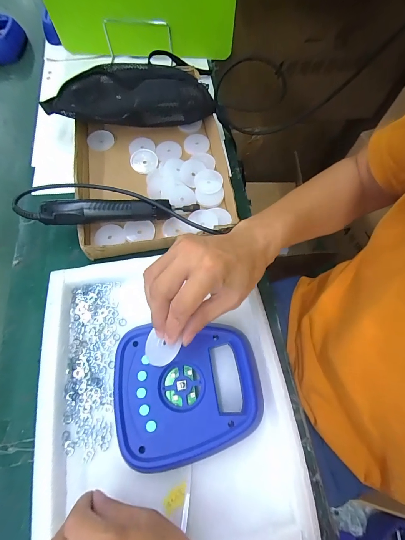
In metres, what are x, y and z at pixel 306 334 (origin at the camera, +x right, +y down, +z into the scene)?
(0.188, 0.116, 0.480)

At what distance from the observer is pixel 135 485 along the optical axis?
0.994ft

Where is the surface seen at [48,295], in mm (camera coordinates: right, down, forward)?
(-217, 37, 378)

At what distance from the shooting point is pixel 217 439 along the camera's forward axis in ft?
0.961

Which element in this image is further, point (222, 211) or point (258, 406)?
point (222, 211)

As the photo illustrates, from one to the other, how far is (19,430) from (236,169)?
1.742 feet

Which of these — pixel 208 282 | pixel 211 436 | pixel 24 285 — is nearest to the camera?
pixel 208 282

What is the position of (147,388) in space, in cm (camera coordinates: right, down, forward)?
(-6.4, 14.0, 31.4)

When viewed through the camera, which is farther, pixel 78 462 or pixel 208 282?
pixel 78 462

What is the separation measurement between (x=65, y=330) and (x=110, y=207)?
0.642 feet

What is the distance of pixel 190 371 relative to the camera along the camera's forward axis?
33.2 cm

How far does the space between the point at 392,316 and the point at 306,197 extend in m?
0.186

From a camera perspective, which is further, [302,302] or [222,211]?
[302,302]

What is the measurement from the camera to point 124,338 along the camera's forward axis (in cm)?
33.8

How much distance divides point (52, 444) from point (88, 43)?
32.19 inches

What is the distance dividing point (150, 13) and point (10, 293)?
661mm

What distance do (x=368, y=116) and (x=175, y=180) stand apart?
3.187ft

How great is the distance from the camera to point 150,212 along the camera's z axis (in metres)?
0.441

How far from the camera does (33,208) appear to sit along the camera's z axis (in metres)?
0.474

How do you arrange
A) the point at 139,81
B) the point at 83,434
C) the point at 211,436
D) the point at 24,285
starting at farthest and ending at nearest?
the point at 139,81
the point at 24,285
the point at 83,434
the point at 211,436

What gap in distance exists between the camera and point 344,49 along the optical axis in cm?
82.6

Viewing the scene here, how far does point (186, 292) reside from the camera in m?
0.252

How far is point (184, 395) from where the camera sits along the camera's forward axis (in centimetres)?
31.9
